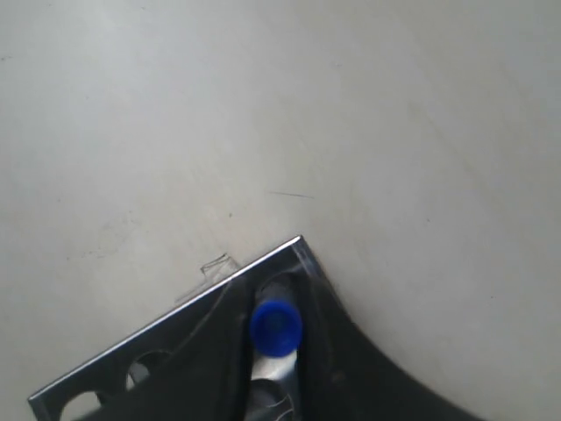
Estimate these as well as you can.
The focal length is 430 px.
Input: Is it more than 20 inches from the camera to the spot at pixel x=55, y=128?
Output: Nope
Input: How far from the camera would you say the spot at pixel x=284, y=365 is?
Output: Approx. 14.5 centimeters
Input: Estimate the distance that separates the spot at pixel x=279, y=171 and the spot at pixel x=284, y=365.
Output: Approx. 12.0 centimeters
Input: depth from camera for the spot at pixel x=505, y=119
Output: Approx. 24.4 centimeters
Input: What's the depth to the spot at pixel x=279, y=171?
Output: Approx. 24.3 centimeters
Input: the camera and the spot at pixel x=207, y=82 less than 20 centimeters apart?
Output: Nope
